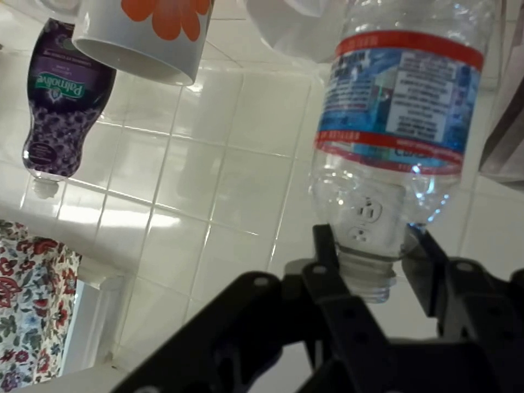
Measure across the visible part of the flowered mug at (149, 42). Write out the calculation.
Physical span ≈ 8.8 cm
Edges: (73, 42), (204, 42)
Span in the image = 204 - 73 = 131 px
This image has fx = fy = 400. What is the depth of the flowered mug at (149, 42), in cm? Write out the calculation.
Distance from the camera = focal length · physical span / span in the image = 400 · 8.8 / 131 = 26.9 cm
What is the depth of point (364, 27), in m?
0.141
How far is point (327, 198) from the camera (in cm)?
15.3
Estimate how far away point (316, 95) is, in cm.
51.1
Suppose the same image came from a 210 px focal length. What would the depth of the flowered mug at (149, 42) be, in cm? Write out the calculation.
Distance from the camera = focal length · physical span / span in the image = 210 · 8.8 / 131 = 14.1 cm
